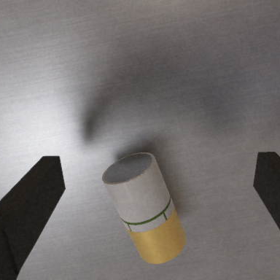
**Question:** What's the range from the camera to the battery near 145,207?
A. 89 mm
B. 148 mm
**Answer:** B.

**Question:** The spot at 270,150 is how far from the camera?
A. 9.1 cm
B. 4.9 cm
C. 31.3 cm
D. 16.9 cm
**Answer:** D.

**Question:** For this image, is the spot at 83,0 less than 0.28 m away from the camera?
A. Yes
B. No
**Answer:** A.

